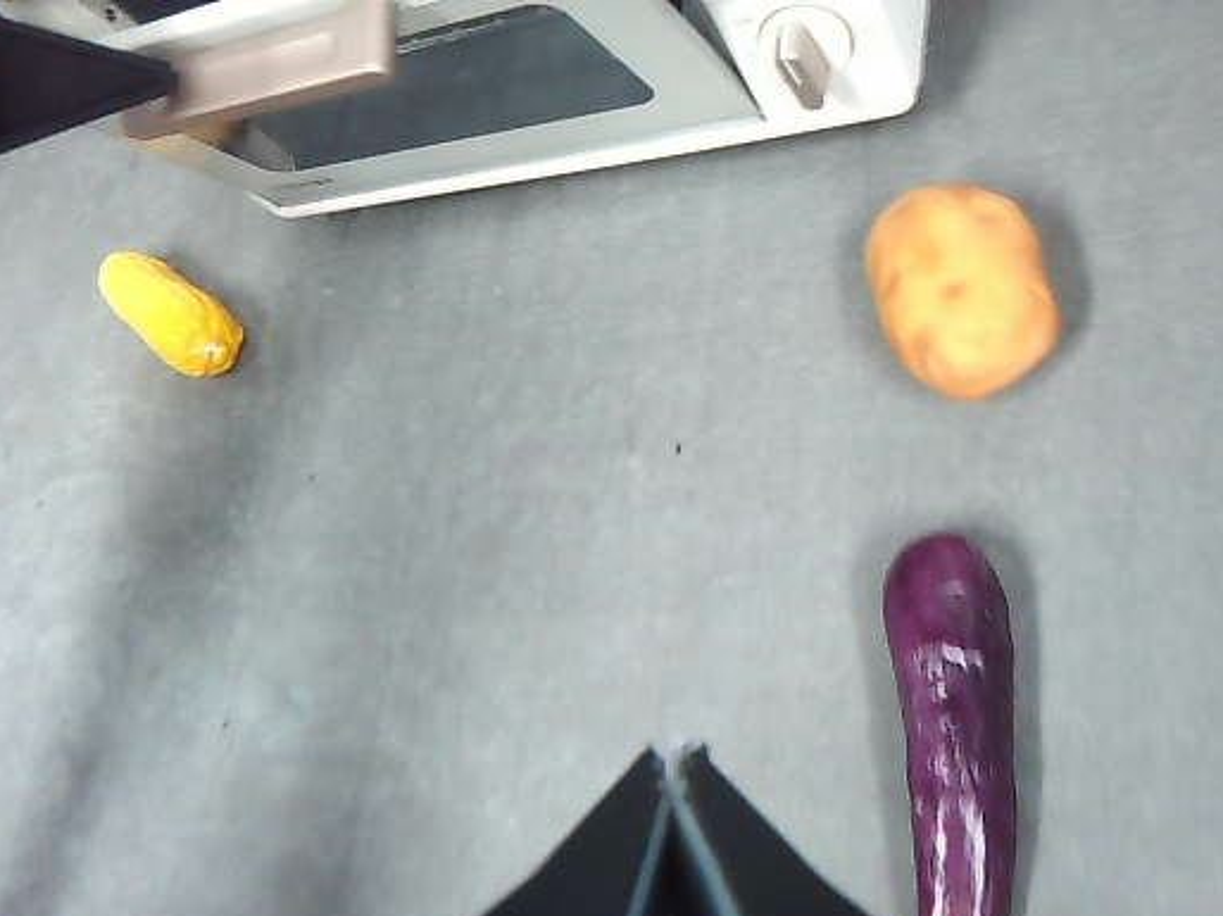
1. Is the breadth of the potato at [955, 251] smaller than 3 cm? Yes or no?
no
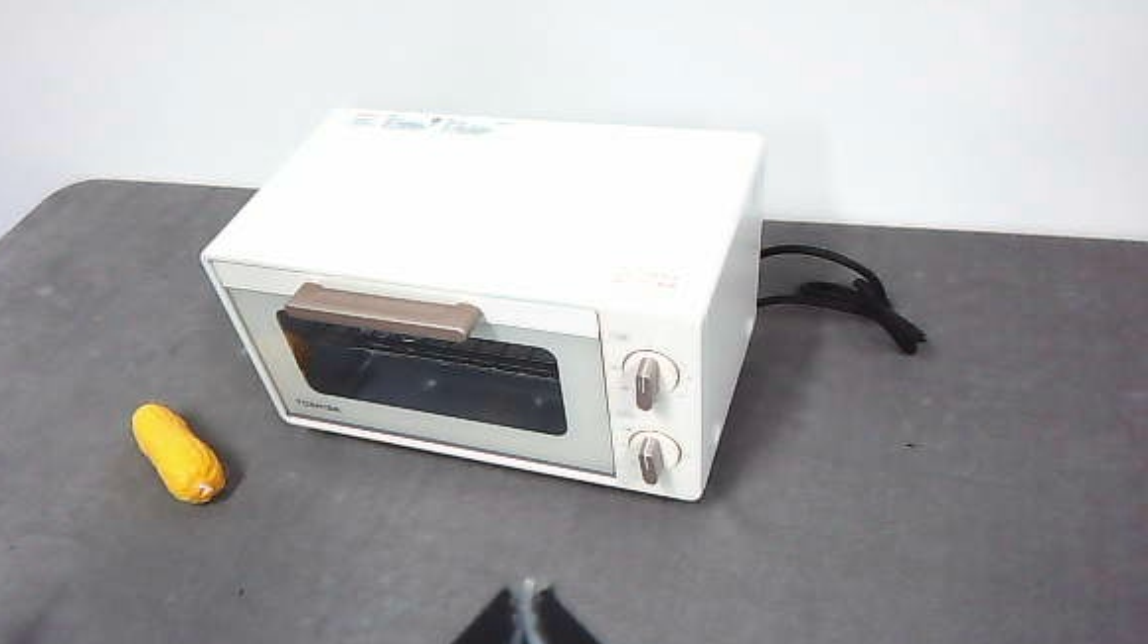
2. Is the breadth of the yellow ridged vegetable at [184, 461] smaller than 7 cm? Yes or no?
yes
